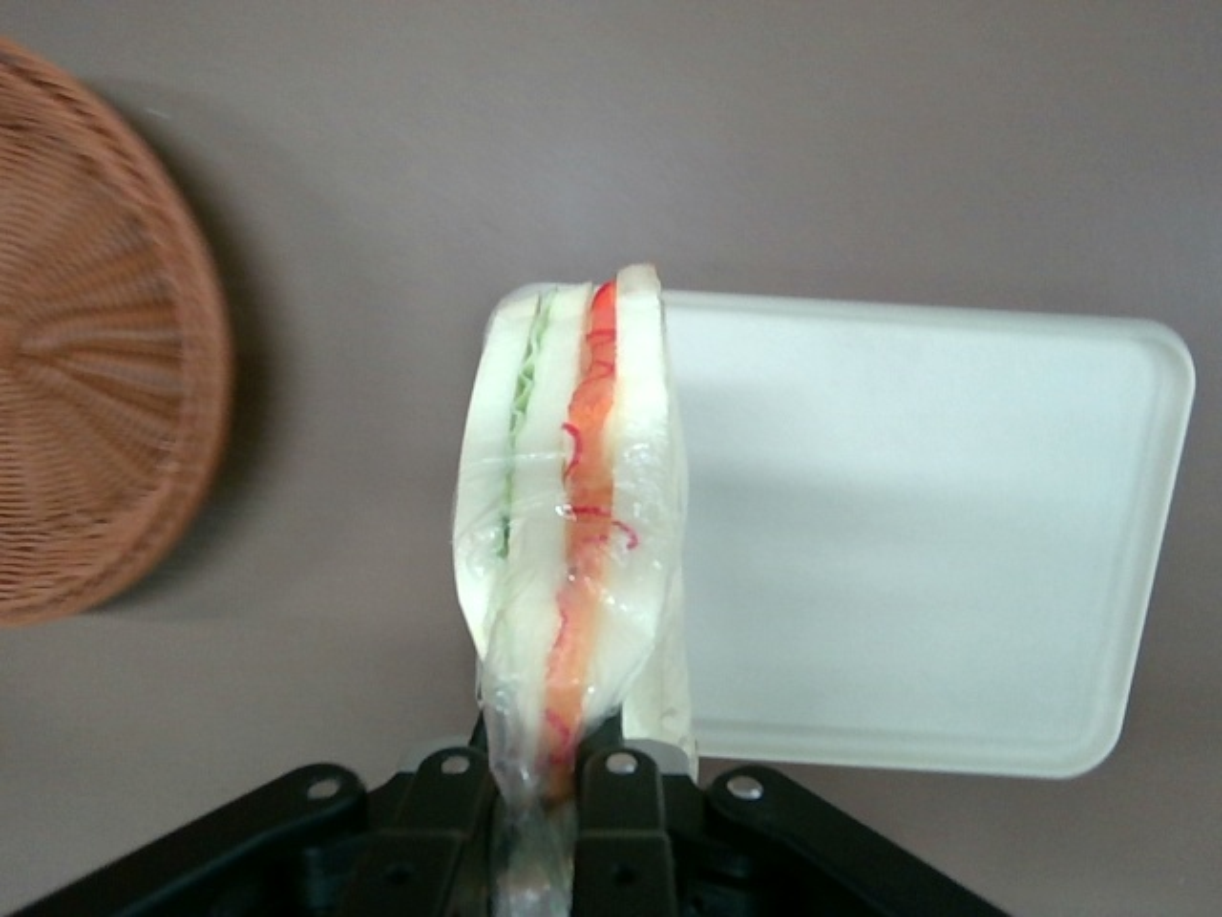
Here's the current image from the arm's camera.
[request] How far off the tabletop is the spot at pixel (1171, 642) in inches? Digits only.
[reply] 0.0
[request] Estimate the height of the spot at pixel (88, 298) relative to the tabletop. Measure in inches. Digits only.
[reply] 0.6
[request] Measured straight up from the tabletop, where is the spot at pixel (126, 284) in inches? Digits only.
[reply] 0.6
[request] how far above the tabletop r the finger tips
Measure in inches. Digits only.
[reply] 10.1
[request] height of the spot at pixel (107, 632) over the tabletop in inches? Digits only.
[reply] 0.0
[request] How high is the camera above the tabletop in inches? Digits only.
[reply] 16.0
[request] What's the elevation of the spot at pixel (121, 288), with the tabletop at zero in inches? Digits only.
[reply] 0.6
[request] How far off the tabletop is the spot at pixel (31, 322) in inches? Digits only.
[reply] 0.6
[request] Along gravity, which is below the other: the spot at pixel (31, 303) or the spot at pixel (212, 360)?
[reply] spot at pixel (31, 303)
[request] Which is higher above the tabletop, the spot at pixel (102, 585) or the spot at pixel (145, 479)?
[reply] spot at pixel (102, 585)
